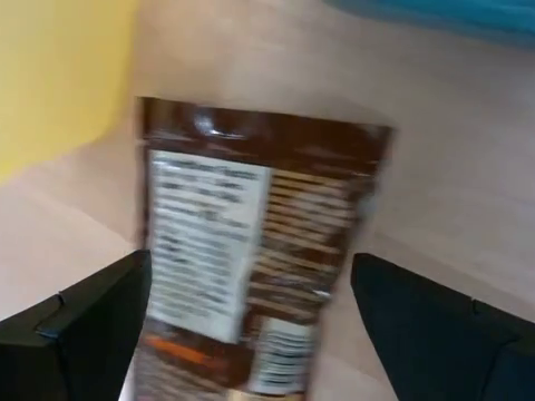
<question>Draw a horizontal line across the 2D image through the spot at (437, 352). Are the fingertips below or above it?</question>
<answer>above</answer>
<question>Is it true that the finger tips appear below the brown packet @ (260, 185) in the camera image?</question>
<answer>yes</answer>
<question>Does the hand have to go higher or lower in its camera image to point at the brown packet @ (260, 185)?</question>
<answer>up</answer>
